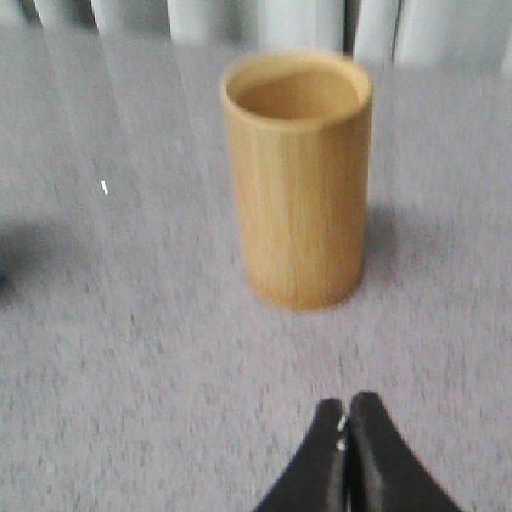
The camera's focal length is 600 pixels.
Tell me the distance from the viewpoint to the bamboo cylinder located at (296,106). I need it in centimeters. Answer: 35.2
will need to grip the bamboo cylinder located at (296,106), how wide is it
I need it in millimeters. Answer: 75
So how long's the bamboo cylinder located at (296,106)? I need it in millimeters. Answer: 149
